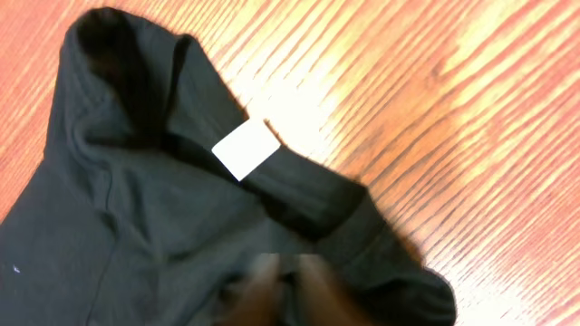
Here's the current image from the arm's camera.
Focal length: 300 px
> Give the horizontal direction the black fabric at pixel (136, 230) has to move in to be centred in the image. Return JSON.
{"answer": "right"}
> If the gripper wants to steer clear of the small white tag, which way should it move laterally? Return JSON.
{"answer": "right"}
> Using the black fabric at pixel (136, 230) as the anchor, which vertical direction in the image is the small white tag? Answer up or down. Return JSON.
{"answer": "up"}
